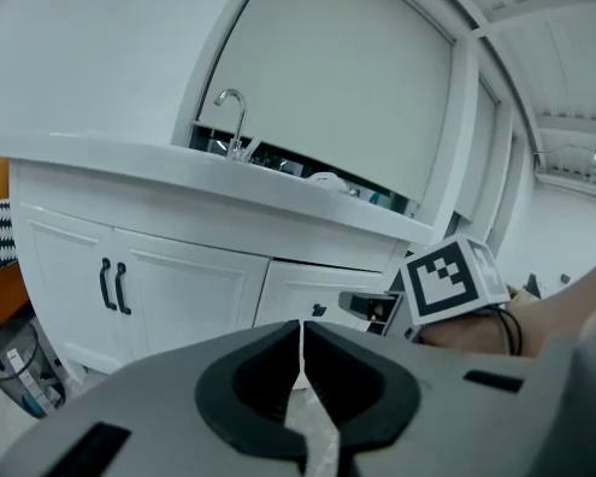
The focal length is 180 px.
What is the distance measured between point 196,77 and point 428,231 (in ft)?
3.319

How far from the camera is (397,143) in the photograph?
1.035 metres

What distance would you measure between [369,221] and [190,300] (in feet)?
1.248

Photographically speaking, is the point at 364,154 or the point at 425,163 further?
the point at 425,163

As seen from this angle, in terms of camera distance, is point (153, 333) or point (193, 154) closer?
point (193, 154)

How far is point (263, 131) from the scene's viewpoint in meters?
0.823

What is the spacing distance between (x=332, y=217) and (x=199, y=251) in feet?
0.785

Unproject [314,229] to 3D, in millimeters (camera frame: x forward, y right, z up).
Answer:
(341, 32, 17)

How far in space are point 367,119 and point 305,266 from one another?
1.034 metres

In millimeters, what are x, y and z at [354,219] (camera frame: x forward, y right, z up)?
(315, 101, 33)

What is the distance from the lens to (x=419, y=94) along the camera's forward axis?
943 mm

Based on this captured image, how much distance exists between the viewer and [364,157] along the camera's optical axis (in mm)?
1008

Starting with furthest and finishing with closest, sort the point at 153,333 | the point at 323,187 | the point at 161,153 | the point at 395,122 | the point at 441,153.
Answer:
the point at 441,153 > the point at 395,122 > the point at 153,333 > the point at 323,187 > the point at 161,153

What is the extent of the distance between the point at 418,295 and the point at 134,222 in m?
0.404

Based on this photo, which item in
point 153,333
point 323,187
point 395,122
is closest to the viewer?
point 323,187

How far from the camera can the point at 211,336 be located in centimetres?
37.1

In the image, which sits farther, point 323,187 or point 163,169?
point 323,187

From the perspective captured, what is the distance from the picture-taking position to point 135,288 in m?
0.284

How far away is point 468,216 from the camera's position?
60.95 inches

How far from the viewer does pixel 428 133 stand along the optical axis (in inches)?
41.96

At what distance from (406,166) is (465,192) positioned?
3.161 ft

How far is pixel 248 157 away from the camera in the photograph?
23.38 inches

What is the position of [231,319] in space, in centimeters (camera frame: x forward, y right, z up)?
(36.7, -14.4, -17.8)
